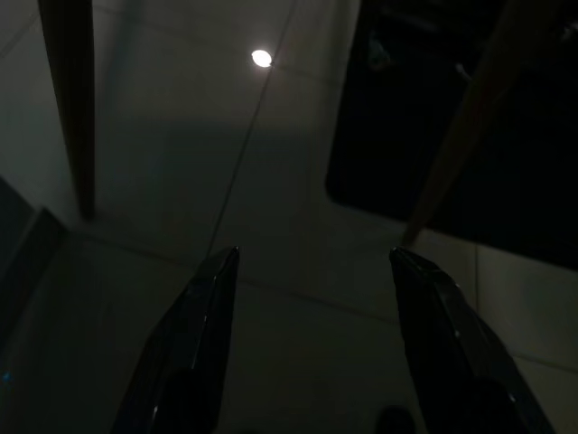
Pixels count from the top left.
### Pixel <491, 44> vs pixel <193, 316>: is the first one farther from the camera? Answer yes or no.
Yes

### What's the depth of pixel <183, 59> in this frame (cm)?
97.1cm

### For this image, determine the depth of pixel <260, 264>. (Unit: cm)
80.7cm

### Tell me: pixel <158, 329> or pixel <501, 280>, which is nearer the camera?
Pixel <158, 329>

